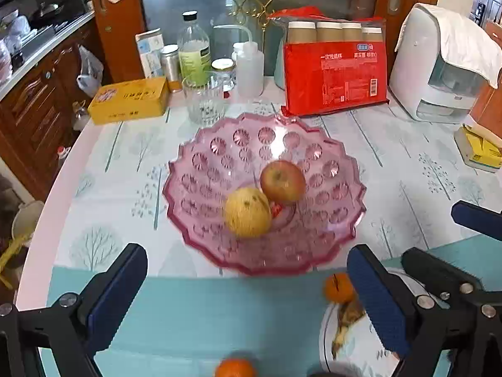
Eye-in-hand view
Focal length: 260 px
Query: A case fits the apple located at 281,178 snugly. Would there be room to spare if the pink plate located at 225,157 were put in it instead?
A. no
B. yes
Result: A
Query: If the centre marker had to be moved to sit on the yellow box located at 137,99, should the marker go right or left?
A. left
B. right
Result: A
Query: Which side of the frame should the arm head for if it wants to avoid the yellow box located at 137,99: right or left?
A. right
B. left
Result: A
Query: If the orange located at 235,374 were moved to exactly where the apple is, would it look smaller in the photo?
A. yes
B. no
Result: A
